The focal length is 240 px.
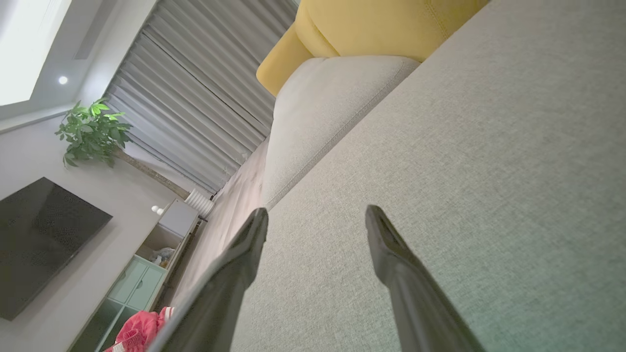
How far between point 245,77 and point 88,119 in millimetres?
1965

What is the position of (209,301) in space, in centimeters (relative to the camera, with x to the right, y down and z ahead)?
(-2.9, 2.9, 6.7)

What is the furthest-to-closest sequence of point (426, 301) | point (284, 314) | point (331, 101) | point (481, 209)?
1. point (331, 101)
2. point (284, 314)
3. point (481, 209)
4. point (426, 301)

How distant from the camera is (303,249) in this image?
0.918 ft

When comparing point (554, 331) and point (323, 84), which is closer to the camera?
point (554, 331)

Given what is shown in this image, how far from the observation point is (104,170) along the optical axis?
2.915 m

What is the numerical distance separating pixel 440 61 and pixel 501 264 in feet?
0.986

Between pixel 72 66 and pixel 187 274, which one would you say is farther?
pixel 72 66

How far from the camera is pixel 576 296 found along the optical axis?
107 millimetres

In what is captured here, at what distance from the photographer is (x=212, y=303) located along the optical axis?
0.067 metres

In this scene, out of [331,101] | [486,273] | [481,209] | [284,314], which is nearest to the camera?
[486,273]

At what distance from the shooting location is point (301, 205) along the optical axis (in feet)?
1.188

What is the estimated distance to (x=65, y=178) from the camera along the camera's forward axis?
2.480 metres

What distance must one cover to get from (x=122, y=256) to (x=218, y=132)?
83.27 inches

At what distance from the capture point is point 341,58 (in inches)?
41.75

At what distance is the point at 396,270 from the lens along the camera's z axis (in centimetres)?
8.0

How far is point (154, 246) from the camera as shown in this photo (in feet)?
8.881

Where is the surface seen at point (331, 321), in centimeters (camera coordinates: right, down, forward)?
(1.5, 10.3, 19.7)

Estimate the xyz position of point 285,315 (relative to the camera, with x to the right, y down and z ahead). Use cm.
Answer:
(-2.8, 11.9, 24.0)

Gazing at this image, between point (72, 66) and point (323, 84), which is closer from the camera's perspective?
point (323, 84)

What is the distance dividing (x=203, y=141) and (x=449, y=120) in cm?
405.0

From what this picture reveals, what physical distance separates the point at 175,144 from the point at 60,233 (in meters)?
2.031

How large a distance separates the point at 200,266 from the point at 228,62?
272.3 cm
